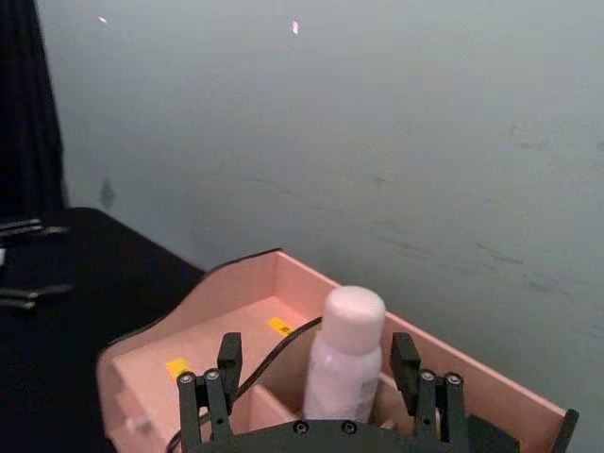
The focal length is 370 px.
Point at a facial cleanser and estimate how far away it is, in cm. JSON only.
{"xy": [344, 352], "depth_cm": 21.0}
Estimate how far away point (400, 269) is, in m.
0.388
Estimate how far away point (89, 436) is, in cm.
32.5
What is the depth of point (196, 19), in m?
0.498
